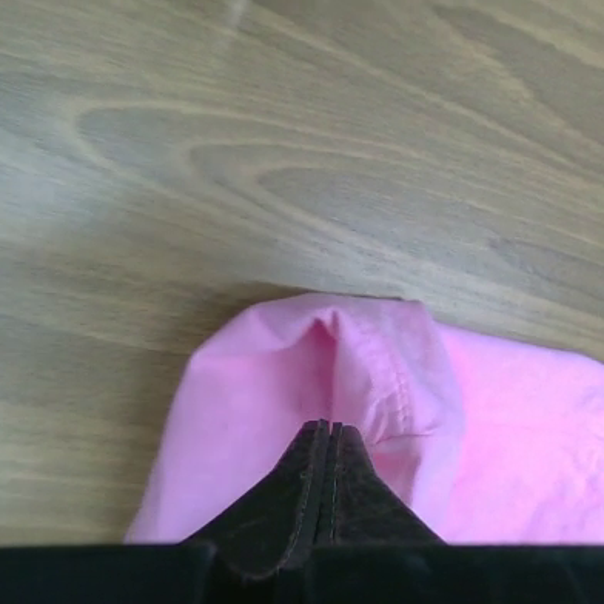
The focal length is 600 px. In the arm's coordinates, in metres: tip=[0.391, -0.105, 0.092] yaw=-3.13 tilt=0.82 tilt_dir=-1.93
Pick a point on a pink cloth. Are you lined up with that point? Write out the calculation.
Pink cloth: at (510, 441)
Spot straight below the gripper: (274, 393)
Error right in the image ≈ 0.103 m
Error up in the image ≈ -0.029 m
Image right, in the arm's axes = (cos(yaw), sin(yaw)) = (cos(-3.13), sin(-3.13)) = (-1.000, -0.012)
Image up, in the arm's axes = (-sin(yaw), cos(yaw)) = (0.012, -1.000)
Move = error right * image right + error up * image up = 0.103 * (-1.000, -0.012) + (-0.029) * (0.012, -1.000) = (-0.103, 0.028) m
New position = tip + move = (0.391, -0.105) + (-0.103, 0.028) = (0.288, -0.077) m
Length of the move = sqrt((-0.103)^2 + 0.028^2) = 0.107 m
Lined up (within 0.02 m)? 0.107 >= 0.02, so no
